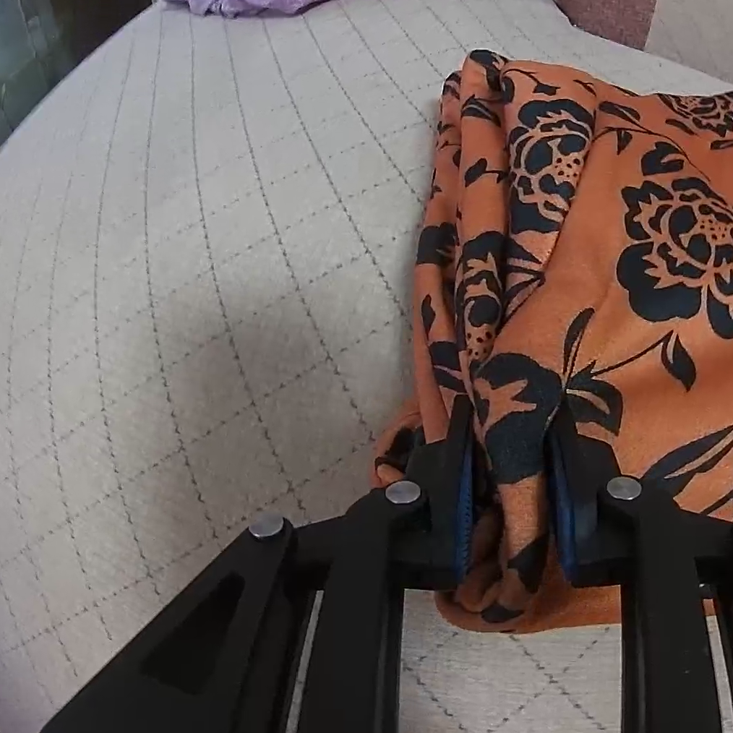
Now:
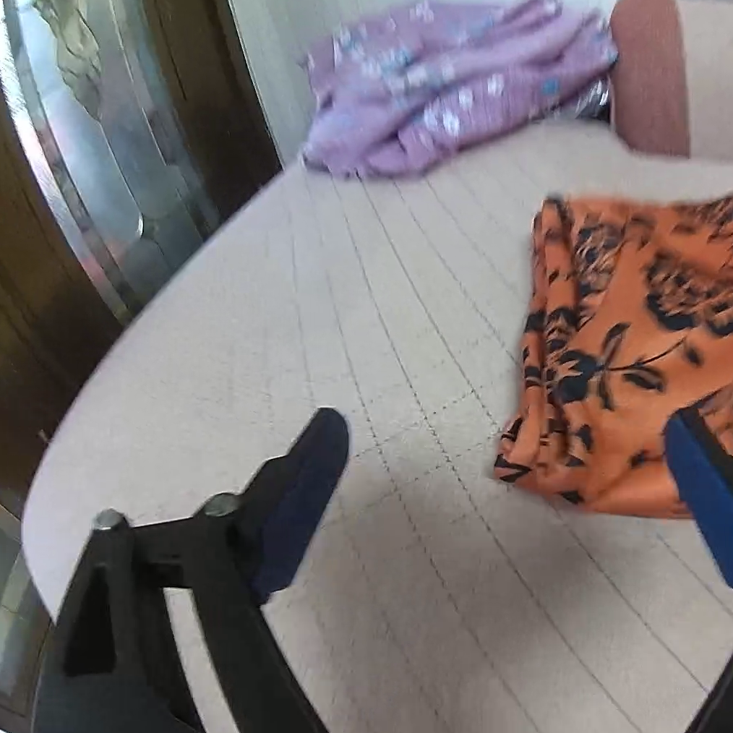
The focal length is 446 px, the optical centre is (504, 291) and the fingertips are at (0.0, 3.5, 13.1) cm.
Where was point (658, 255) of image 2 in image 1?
[651, 164]
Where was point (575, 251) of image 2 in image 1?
[512, 139]
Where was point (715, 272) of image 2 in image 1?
out of view
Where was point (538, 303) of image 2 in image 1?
[443, 212]
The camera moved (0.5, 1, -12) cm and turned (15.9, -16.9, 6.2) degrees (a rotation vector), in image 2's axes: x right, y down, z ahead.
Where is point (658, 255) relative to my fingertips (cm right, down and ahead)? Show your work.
Same point in image 1: (651, 164)
Lens distortion: small
Corrected for the turn = (651, 164) rotated by (-15.9, 16.9, -6.2) degrees = (796, 258)
Parallax in x = 796 - 658 = 138 px
Pixels from centre = 796 - 504 = 292 px
Depth = (focal length · move right - pixels from centre · move ahead) / parallax = (446 · 0.5 - 292 · (-12)) / 138 = (223 - (-3504)) / 138 = 3727 / 138 = 27.0 cm
Right of the camera ≈ 9.8 cm
Down from the camera ≈ -2.3 cm
Offset = (right, down, depth) - fingertips = (9.8, -2.3, 27.0) - (0.0, 3.5, 13.1) = (9.8, -5.8, 13.9) cm
Between the fingers? no
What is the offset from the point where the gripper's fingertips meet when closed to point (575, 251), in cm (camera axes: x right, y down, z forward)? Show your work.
Same point in image 1: (512, 139)
Lens distortion: small
Corrected for the turn = (512, 139) rotated by (-15.9, 16.9, -6.2) degrees = (635, 258)
Parallax in x = 635 - 575 = 60 px
Pixels from centre = 635 - 504 = 131 px
Depth = (focal length · move right - pixels from centre · move ahead) / parallax = (446 · 0.5 - 131 · (-12)) / 60 = (223 - (-1572)) / 60 = 1795 / 60 = 29.9 cm
Right of the camera = (x - centre x) · depth / focal length = (575 - 504) · 29.9 / 446 = 4.8 cm
Down from the camera = (y - centre y) · depth / focal length = (251 - 291) · 29.9 / 446 = -2.7 cm
Offset = (right, down, depth) - fingertips = (4.8, -2.7, 29.9) - (0.0, 3.5, 13.1) = (4.8, -6.2, 16.8) cm
Between the fingers? no
